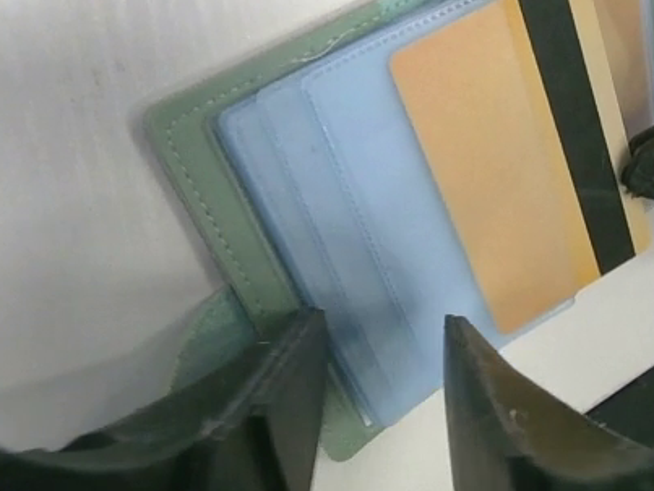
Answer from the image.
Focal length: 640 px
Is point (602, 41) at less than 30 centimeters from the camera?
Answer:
Yes.
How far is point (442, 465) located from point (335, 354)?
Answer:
6.6 centimeters.
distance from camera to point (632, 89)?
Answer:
18.5 centimeters.
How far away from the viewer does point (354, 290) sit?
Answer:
15.7 centimeters.
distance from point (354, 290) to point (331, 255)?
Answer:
1.2 centimeters.
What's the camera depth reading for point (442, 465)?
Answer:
19.7 centimeters.
